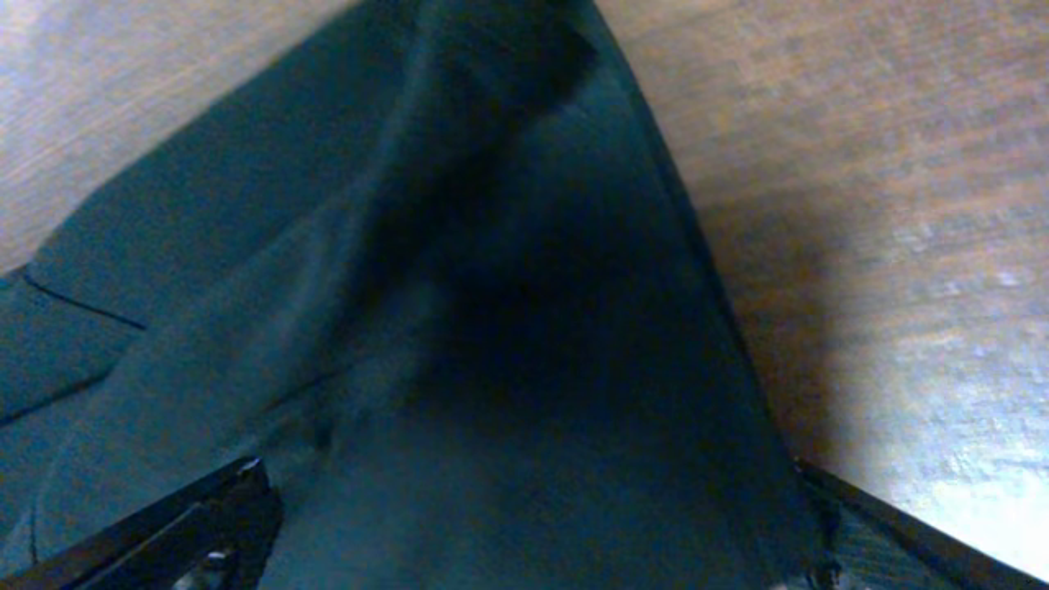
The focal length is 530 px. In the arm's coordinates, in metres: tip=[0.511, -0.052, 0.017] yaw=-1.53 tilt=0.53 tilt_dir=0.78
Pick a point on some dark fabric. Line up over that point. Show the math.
Dark fabric: at (399, 256)
Going straight down, the gripper lands at: (555, 451)
Offset right in the picture ≈ -0.037 m
Offset up in the picture ≈ 0.042 m
Picture right, in the arm's axes = (cos(yaw), sin(yaw)) = (cos(-1.53), sin(-1.53)) = (0.041, -0.999)
Picture up, in the arm's axes = (-sin(yaw), cos(yaw)) = (0.999, 0.041)
Move = offset right × picture right + offset up × picture up = -0.037 × (0.041, -0.999) + 0.042 × (0.999, 0.041) = (0.040, 0.039) m
Goal = tip + move = (0.511, -0.052) + (0.040, 0.039) = (0.551, -0.013) m
Length of the move = √(0.040² + 0.039²) = 0.056 m
Lined up before the move (within 0.02 m)? 0.056 ≥ 0.02, so no
